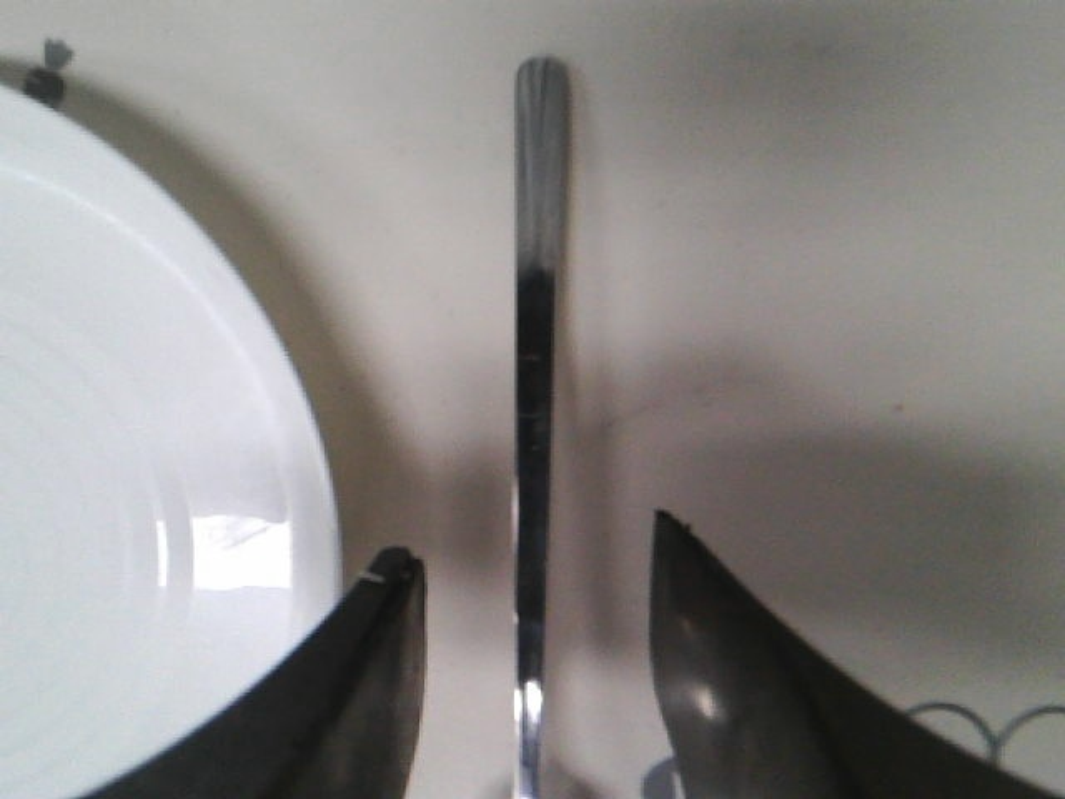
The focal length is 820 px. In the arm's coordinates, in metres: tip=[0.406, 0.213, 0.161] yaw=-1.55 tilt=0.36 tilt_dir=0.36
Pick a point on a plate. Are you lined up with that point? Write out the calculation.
Plate: pixel (172, 548)
Where the gripper would land: (574, 539)
Gap right in the picture ≈ -0.079 m
Gap up in the picture ≈ 0.000 m
Picture right, in the arm's axes = (cos(yaw), sin(yaw)) = (cos(-1.55), sin(-1.55)) = (0.021, -1.000)
Picture up, in the arm's axes = (-sin(yaw), cos(yaw)) = (1.000, 0.021)
Move = gap right * picture right + gap up * picture up = -0.079 * (0.021, -1.000) + 0.000 * (1.000, 0.021) = (-0.002, 0.079) m
New position = tip + move = (0.406, 0.213) + (-0.002, 0.079) = (0.404, 0.292) m
Distance to move = sqrt((-0.002)^2 + 0.079^2) = 0.079 m
Lined up (within 0.02 m)? 0.079 >= 0.02, so no
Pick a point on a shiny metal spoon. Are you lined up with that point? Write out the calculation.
Shiny metal spoon: pixel (541, 87)
Where the gripper would land: (574, 539)
Gap right in the picture ≈ -0.004 m
Gap up in the picture ≈ 0.086 m
Picture right, in the arm's axes = (cos(yaw), sin(yaw)) = (cos(-1.55), sin(-1.55)) = (0.021, -1.000)
Picture up, in the arm's axes = (-sin(yaw), cos(yaw)) = (1.000, 0.021)
Move = gap right * picture right + gap up * picture up = -0.004 * (0.021, -1.000) + 0.086 * (1.000, 0.021) = (0.086, 0.006) m
New position = tip + move = (0.406, 0.213) + (0.086, 0.006) = (0.492, 0.219) m
Distance to move = sqrt(0.086^2 + 0.006^2) = 0.086 m
Lined up (within 0.02 m)? 0.086 >= 0.02, so no
